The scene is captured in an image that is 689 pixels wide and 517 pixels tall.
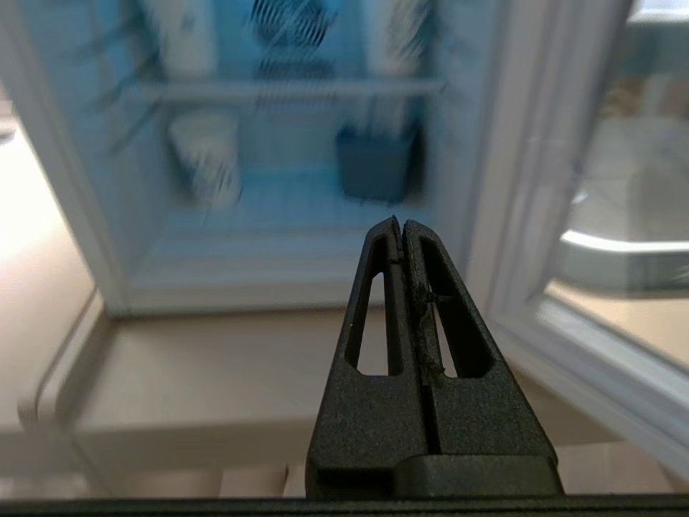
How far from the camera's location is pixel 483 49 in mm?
325

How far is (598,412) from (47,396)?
436 millimetres

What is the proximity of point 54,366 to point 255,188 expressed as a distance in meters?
0.279

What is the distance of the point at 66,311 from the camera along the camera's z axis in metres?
0.486

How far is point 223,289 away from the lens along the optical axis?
451mm

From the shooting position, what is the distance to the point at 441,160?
44.9cm

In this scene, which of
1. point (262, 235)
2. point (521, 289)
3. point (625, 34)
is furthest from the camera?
point (262, 235)

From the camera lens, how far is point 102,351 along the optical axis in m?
0.444

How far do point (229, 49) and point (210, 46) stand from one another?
5.7cm

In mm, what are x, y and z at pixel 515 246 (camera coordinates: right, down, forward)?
(129, -9, 348)

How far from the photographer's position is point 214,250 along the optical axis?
480 millimetres

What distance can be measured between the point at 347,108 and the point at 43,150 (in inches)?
11.27

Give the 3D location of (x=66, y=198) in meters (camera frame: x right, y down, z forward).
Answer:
(-0.228, -0.049, 0.390)

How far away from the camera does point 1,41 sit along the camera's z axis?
12.41 inches

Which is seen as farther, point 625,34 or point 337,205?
point 337,205

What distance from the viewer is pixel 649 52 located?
42.6cm

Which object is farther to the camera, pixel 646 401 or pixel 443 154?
pixel 443 154

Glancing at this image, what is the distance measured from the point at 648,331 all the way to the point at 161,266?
0.486m

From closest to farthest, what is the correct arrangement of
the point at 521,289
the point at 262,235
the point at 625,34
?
1. the point at 625,34
2. the point at 521,289
3. the point at 262,235

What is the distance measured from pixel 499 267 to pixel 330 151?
0.309 m

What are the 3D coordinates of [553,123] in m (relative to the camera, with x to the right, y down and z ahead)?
(0.130, -0.084, 0.285)

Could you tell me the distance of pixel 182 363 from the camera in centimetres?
43.1
